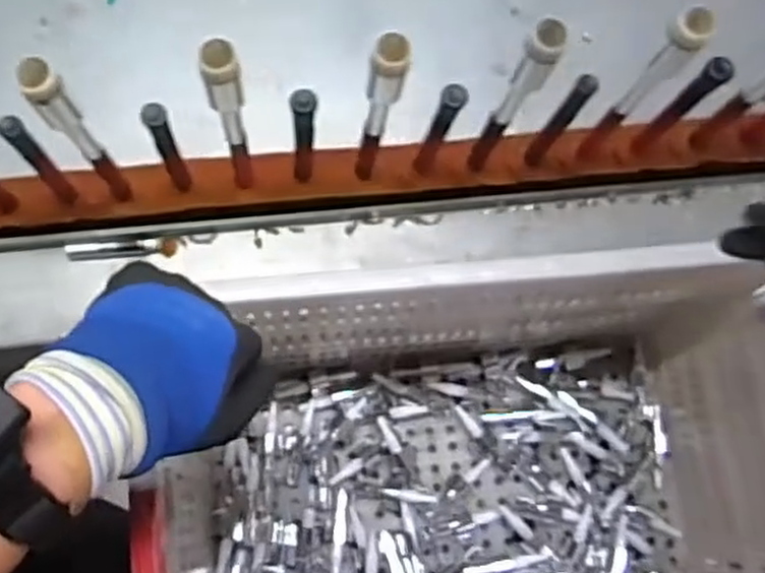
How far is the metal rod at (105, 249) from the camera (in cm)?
68.4
